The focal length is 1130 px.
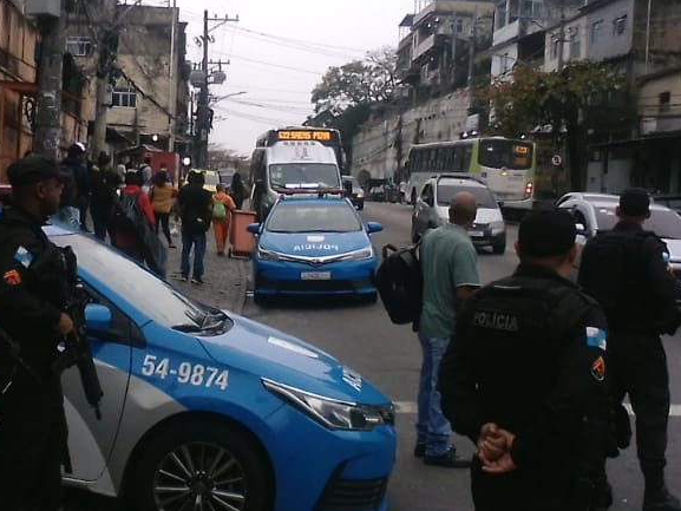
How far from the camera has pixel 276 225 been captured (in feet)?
54.5

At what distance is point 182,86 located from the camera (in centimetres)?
7491

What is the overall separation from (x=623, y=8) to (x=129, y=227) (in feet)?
133

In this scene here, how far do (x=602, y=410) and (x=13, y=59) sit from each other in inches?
1043

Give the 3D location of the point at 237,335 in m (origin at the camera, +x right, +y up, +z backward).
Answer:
(-0.57, -0.44, -6.28)

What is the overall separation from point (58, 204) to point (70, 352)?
2.29ft

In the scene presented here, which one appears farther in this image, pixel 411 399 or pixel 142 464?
pixel 411 399

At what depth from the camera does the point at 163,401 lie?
5.62 m

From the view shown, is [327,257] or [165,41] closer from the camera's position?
[327,257]

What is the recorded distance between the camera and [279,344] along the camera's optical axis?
6461 millimetres

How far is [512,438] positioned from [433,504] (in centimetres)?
332

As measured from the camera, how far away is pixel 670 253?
50.8 feet

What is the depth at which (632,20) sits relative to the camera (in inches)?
1968

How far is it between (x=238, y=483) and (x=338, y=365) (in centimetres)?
113

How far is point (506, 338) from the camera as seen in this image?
3601 millimetres

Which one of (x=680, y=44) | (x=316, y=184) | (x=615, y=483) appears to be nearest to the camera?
(x=615, y=483)

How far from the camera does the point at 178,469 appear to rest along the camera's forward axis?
5661 millimetres

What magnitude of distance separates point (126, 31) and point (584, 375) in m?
65.5

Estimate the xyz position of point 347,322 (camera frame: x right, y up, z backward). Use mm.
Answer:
(82, -873, -14840)

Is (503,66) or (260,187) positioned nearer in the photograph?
(260,187)

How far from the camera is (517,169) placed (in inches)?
1639

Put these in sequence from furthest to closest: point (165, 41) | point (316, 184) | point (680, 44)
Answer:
point (165, 41) > point (680, 44) > point (316, 184)

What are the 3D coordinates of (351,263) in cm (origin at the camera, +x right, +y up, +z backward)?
(14, -11, -1576)
